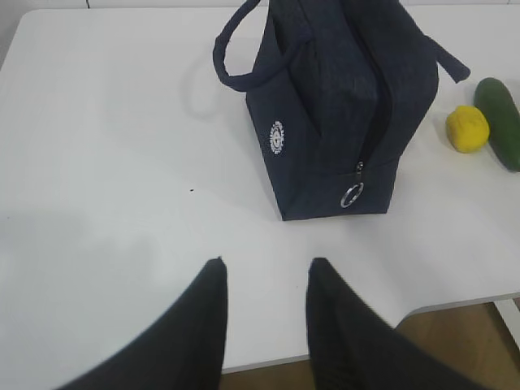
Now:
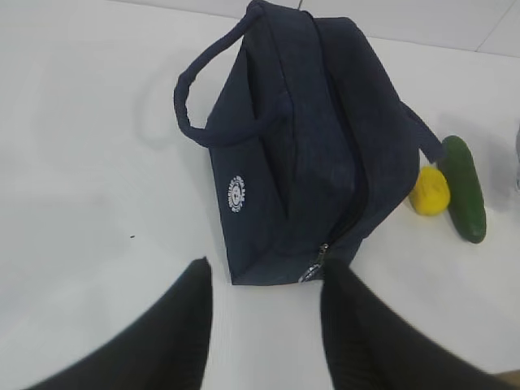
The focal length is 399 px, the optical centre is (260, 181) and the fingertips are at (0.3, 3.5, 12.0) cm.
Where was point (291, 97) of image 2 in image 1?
[310, 25]
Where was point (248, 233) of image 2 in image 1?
[290, 167]
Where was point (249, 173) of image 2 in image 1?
[284, 112]
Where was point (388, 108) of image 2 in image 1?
[403, 29]
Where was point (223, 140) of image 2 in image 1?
[256, 81]
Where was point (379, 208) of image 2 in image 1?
[406, 115]
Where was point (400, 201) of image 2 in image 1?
[426, 111]
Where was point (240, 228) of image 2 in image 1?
[283, 167]
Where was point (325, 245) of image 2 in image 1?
[360, 163]
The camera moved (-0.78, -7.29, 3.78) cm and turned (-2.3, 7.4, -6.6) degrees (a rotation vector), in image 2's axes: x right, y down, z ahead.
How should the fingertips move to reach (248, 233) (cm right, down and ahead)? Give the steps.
In image 1: (290, 167)
Lens distortion: small
Corrected for the turn = (290, 167) rotated by (2.3, -7.4, 6.6) degrees = (241, 152)
Shift in y = 152 − 233 = -81 px
Pixels from centre = 152 − 181 = -29 px
Depth = (focal length × move down − pixels from centre × move ahead) ÷ shift = (399 × (-7.29) − (-29) × 3.78) ÷ (-81) = (-2908.71 − (-109.62)) ÷ (-81) = -2799.09 ÷ (-81) = 34.6 cm
Right of the camera = (x − centre x) × depth ÷ focal length = (248 − 260) × 34.6 ÷ 399 = -1.0 cm
Down from the camera = (y − centre y) × depth ÷ focal length = (233 − 181) × 34.6 ÷ 399 = 4.5 cm
From the fingertips = (right, down, depth) − fingertips = (-1.0, 4.5, 34.6) − (0.3, 3.5, 12.0) = (-1.3, 1.0, 22.6) cm
Would the fingertips close on that exact spot? no
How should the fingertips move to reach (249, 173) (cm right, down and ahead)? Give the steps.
In image 1: (284, 112)
Lens distortion: small
Corrected for the turn = (284, 112) rotated by (2.3, -7.4, 6.6) degrees = (241, 96)
Shift in y = 96 − 173 = -77 px
Pixels from centre = 96 − 181 = -85 px
Depth = (focal length × move down − pixels from centre × move ahead) ÷ shift = (399 × (-7.29) − (-85) × 3.78) ÷ (-77) = (-2908.71 − (-321.3)) ÷ (-77) = -2587.41 ÷ (-77) = 33.6 cm
Right of the camera = (x − centre x) × depth ÷ focal length = (249 − 260) × 33.6 ÷ 399 = -0.9 cm
Down from the camera = (y − centre y) × depth ÷ focal length = (173 − 181) × 33.6 ÷ 399 = -0.7 cm
From the fingertips = (right, down, depth) − fingertips = (-0.9, -0.7, 33.6) − (0.3, 3.5, 12.0) = (-1.2, -4.2, 21.6) cm
Would the fingertips close on that exact spot? no
